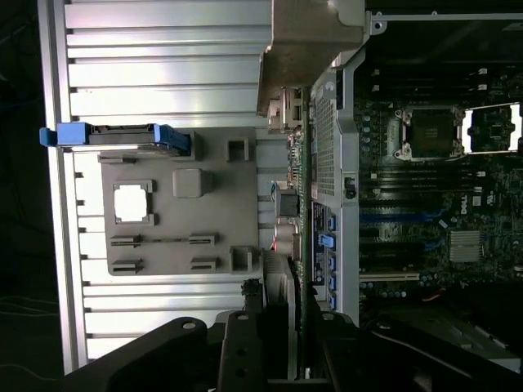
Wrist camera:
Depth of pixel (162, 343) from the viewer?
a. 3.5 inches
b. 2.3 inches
a. 3.5 inches
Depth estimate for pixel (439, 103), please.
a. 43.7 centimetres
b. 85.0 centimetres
a. 43.7 centimetres
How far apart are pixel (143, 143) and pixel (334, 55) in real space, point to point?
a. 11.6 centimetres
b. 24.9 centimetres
b. 24.9 centimetres
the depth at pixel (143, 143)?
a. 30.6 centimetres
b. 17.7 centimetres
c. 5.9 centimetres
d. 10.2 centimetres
a. 30.6 centimetres
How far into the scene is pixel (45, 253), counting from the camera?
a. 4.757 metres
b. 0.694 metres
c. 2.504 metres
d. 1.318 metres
d. 1.318 metres
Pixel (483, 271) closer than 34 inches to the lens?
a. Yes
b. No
a. Yes
